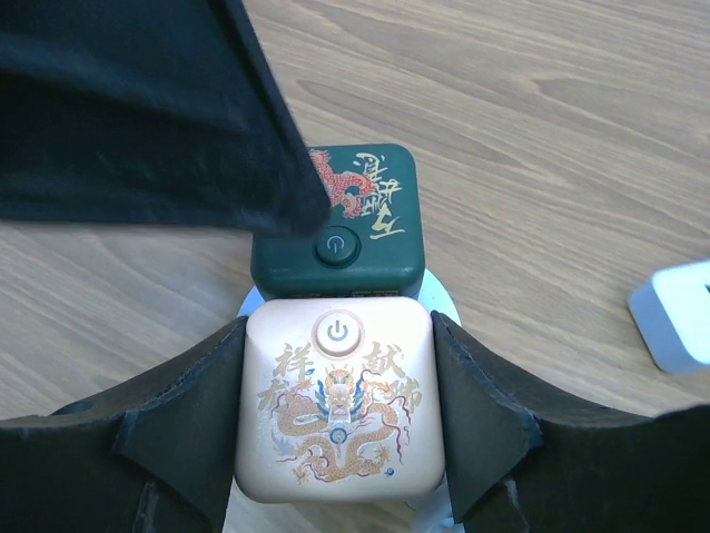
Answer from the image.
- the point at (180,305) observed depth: 23.1 centimeters
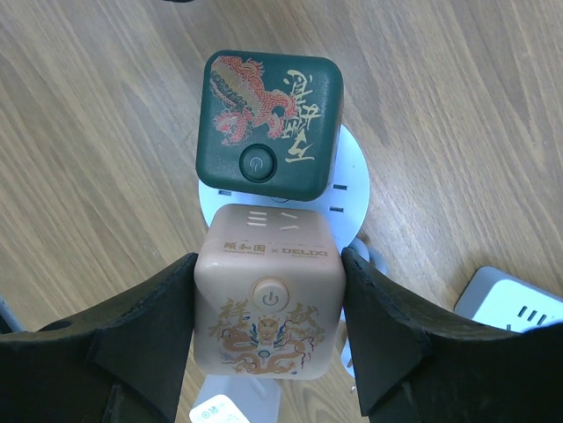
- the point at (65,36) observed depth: 22.4 centimeters
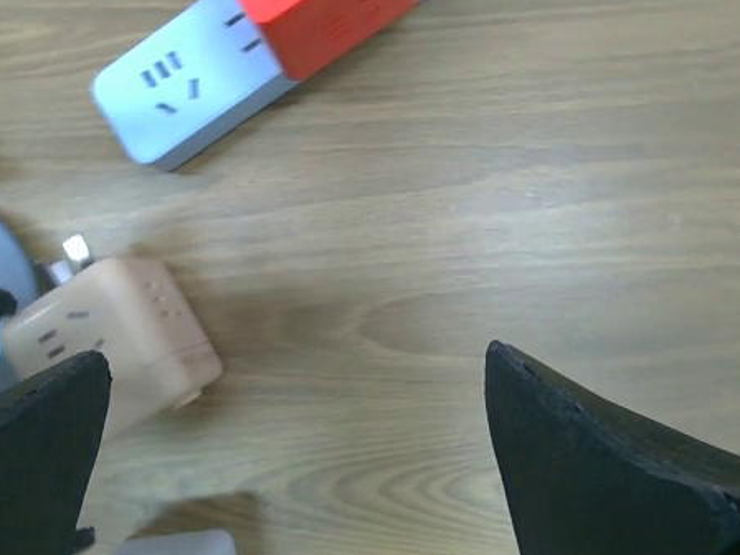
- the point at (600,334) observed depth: 27.3 centimeters
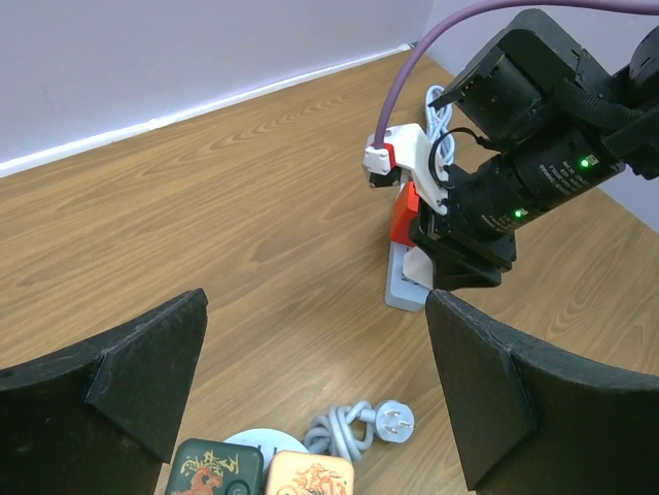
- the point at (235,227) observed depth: 46.3 centimeters
